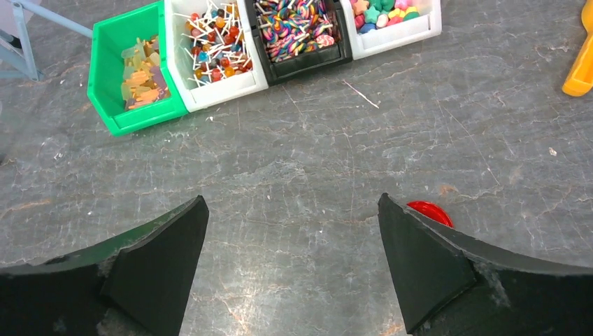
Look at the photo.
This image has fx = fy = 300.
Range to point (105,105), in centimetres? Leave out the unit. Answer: 42.7
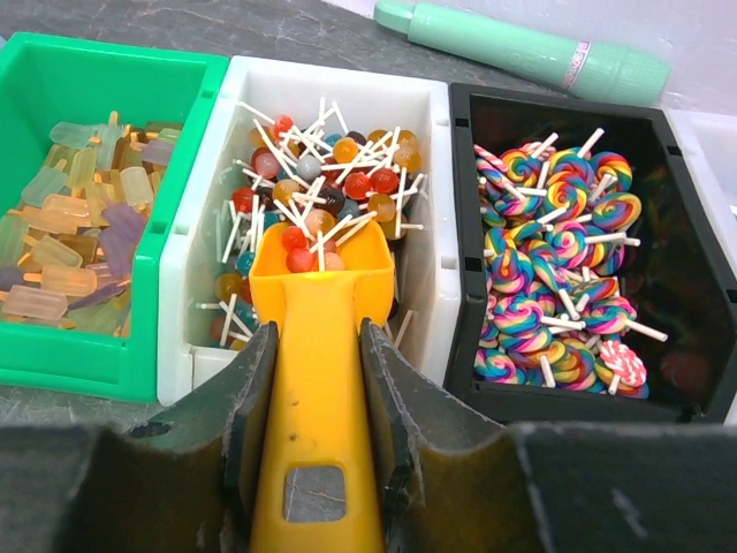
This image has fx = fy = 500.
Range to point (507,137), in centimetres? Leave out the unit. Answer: 29.4
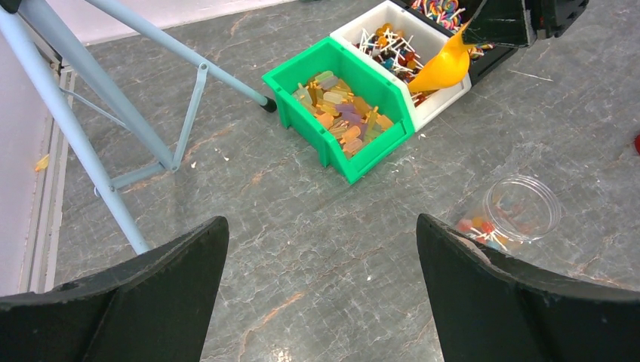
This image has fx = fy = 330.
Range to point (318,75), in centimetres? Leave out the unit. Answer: 48.7
